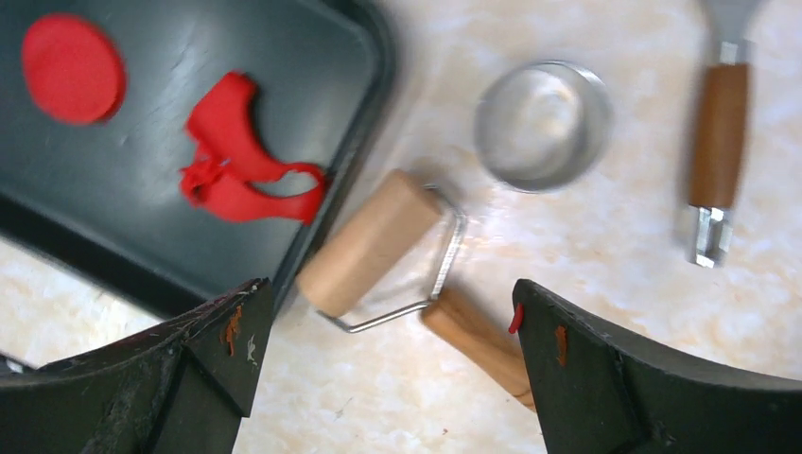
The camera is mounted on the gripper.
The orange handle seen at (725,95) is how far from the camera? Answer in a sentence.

From where the picture was taken, the orange handle seen at (725,95) is about 8.5 in away.

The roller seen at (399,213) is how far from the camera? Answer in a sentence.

From where the picture was taken, the roller seen at (399,213) is about 9.0 in away.

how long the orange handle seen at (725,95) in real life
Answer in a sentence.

Measured along its longest side, the orange handle seen at (725,95) is about 3.0 in.

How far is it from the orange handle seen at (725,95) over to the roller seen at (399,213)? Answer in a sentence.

Between the orange handle seen at (725,95) and the roller seen at (399,213), the distance is 7.4 in.

